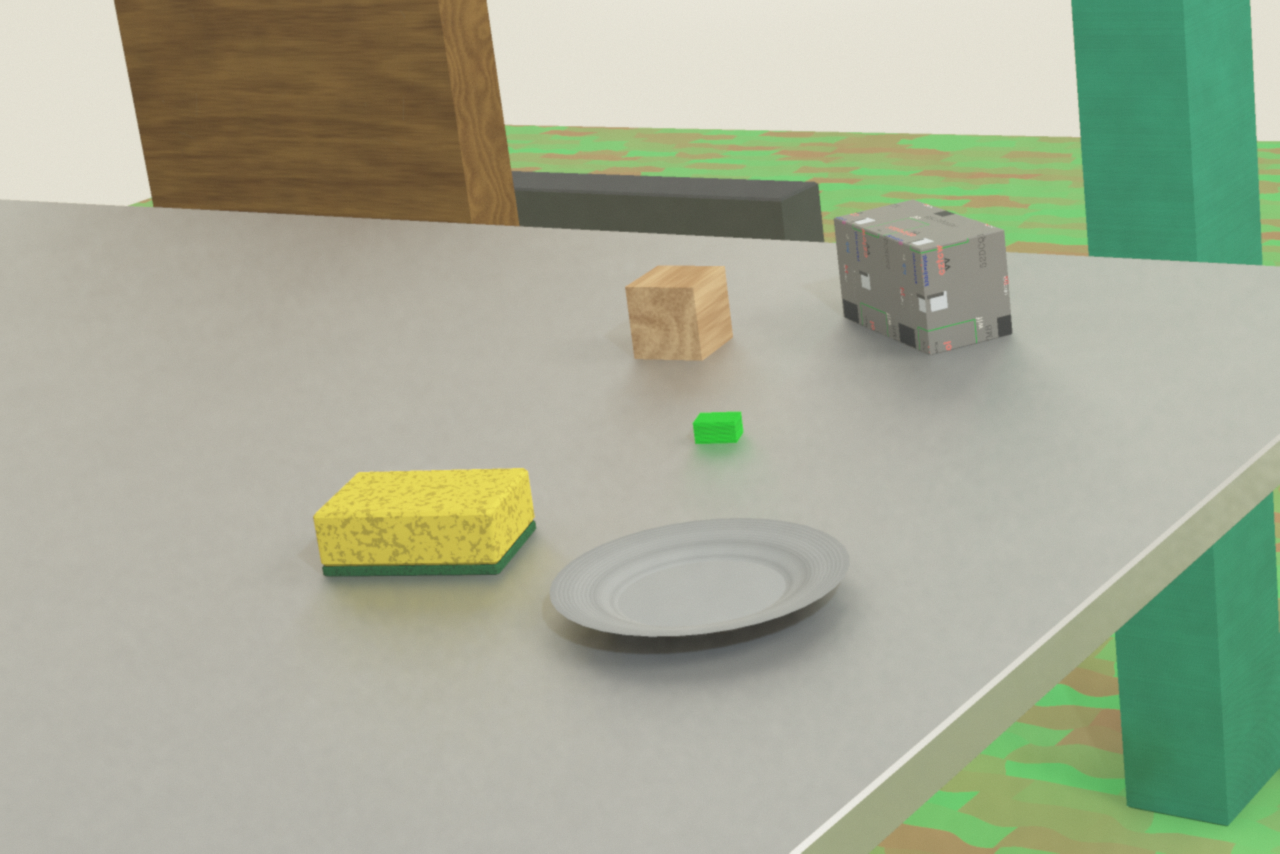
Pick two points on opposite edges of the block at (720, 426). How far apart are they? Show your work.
Actual size ≈ 3.0 cm
Edge pixels: (693, 428), (742, 426)
Size in pixels = √((742 − 693)² + (428 − 426)²) = 49 px
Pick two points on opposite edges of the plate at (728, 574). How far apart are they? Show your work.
Actual size ≈ 15.5 cm
Edge pixels: (550, 597), (848, 559)
Size in pixels = √((848 − 550)² + (597 − 559)²) = 300 px
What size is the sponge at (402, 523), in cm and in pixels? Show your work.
Actual size ≈ 12.2 cm
Edge pixels: (315, 526), (533, 520)
Size in pixels = √((533 − 315)² + (526 − 520)²) = 218 px
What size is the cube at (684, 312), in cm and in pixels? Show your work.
Actual size ≈ 7.1 cm
Edge pixels: (629, 319), (729, 307)
Size in pixels = √((729 − 629)² + (319 − 307)²) = 101 px
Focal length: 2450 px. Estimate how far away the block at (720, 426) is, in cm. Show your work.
Depth = focal length × actual size / size in pixels = 2450 × 3.0 / 49 = 150.0 cm
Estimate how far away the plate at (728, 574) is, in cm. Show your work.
Depth = focal length × actual size / size in pixels = 2450 × 15.5 / 300 = 126.6 cm
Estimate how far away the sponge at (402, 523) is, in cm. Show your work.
Depth = focal length × actual size / size in pixels = 2450 × 12.2 / 218 = 137.1 cm
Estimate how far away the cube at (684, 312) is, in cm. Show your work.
Depth = focal length × actual size / size in pixels = 2450 × 7.1 / 101 = 172.2 cm
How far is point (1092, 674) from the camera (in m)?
3.314
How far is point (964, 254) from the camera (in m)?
1.613
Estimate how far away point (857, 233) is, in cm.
167.8
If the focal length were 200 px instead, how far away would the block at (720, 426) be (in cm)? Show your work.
Depth = focal length × actual size / size in pixels = 200 × 3.0 / 49 = 12.2 cm
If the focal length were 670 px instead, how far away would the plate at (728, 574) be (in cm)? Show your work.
Depth = focal length × actual size / size in pixels = 670 × 15.5 / 300 = 34.6 cm
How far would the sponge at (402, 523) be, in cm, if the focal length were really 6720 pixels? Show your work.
Depth = focal length × actual size / size in pixels = 6720 × 12.2 / 218 = 376.1 cm
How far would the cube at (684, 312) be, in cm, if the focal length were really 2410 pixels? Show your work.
Depth = focal length × actual size / size in pixels = 2410 × 7.1 / 101 = 169.4 cm
